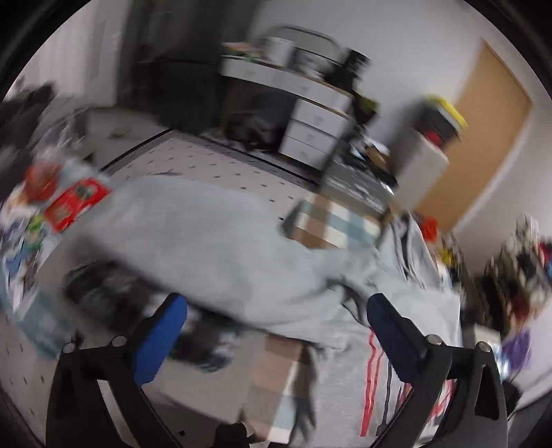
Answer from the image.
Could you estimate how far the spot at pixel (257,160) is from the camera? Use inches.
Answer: Depth: 57.5 inches.
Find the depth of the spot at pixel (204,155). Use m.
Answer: 1.330 meters or so.
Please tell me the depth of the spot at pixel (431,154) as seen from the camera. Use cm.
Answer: Somewhere near 103.3 centimeters.
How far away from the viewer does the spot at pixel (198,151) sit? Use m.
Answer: I'd say 1.349 meters.
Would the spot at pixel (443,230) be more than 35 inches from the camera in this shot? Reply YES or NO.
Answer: YES
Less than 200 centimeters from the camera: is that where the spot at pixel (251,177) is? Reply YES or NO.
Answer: YES
